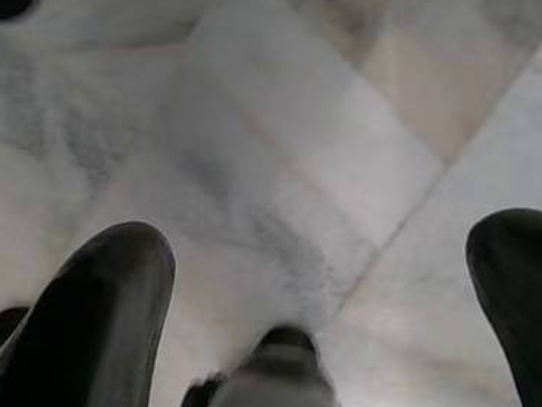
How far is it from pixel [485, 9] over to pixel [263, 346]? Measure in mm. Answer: 402
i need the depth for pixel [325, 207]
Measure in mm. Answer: 609
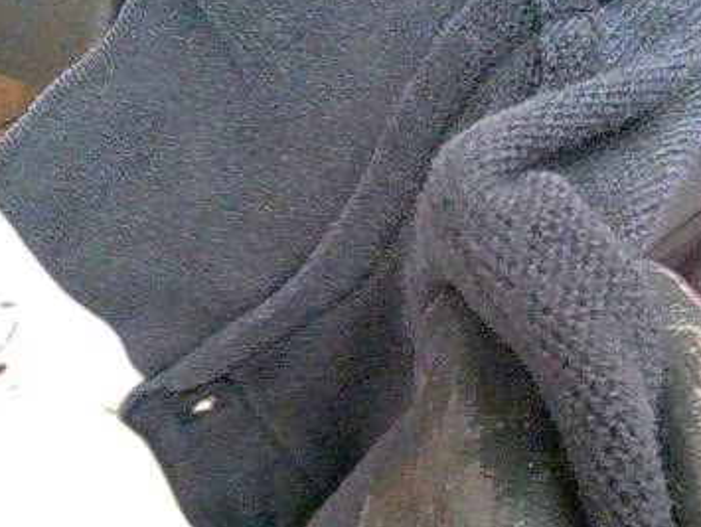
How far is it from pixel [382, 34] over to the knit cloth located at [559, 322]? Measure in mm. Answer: 62
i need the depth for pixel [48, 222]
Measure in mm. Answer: 143
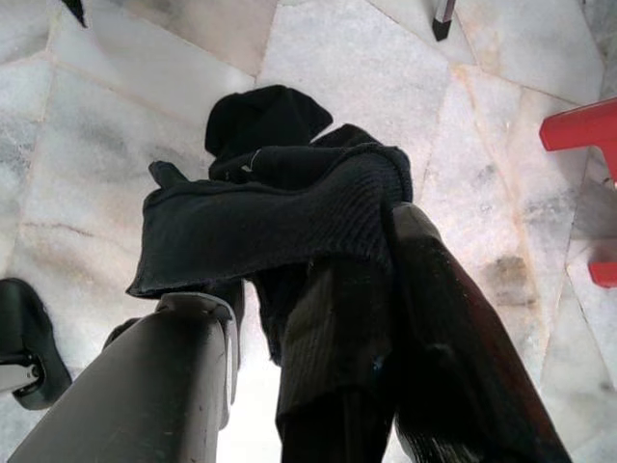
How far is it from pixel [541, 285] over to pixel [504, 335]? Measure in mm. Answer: 790
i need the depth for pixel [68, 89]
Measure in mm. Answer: 552
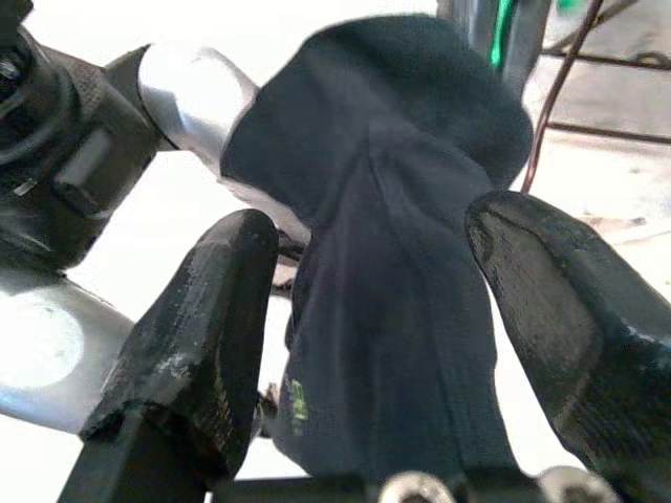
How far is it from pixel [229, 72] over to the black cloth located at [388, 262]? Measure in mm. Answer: 257
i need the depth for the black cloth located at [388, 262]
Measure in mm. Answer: 132
